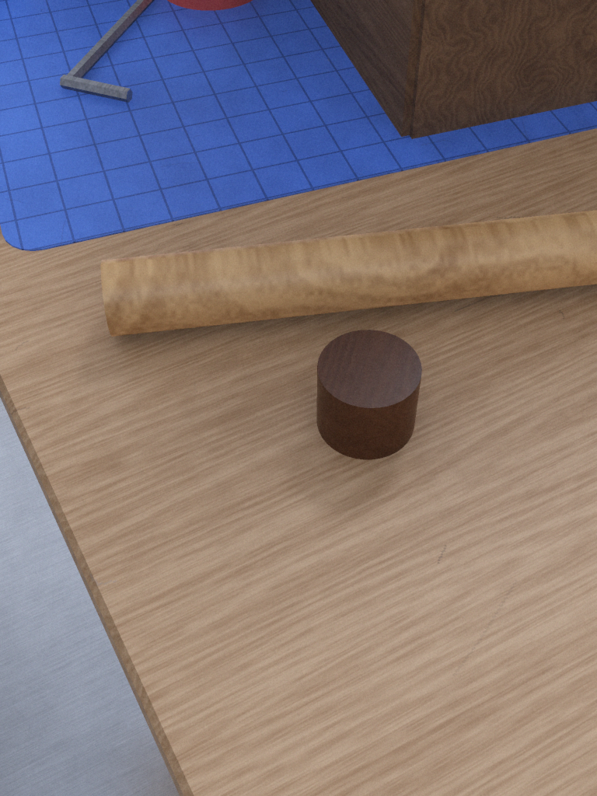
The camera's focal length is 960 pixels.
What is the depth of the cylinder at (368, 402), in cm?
28.3
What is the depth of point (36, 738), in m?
1.14
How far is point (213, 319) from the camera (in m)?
0.31
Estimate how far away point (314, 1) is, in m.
0.45
